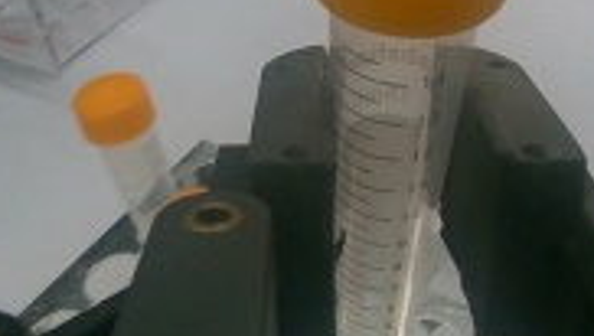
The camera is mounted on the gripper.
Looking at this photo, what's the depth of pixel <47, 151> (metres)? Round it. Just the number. 0.38
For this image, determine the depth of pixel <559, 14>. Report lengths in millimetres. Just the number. 422
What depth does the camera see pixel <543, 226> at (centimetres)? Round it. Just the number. 8
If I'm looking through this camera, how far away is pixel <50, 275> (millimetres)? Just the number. 321
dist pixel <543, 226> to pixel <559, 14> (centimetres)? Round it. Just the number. 39
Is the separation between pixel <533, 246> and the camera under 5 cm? No
